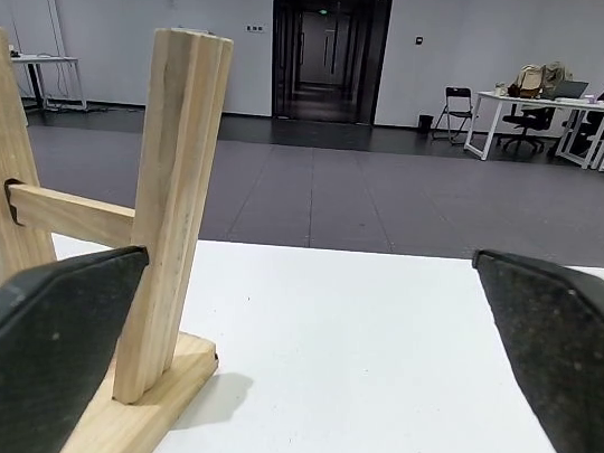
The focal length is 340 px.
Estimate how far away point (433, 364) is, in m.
0.292
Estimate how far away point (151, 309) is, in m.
0.215
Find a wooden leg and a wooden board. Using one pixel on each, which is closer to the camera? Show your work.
Wooden leg: pixel (188, 59), depth: about 17.1 cm
Wooden board: pixel (82, 218), depth: about 21.4 cm
Depths: 17.1 < 21.4
Closer to the camera: wooden leg
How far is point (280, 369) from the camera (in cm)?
27.6
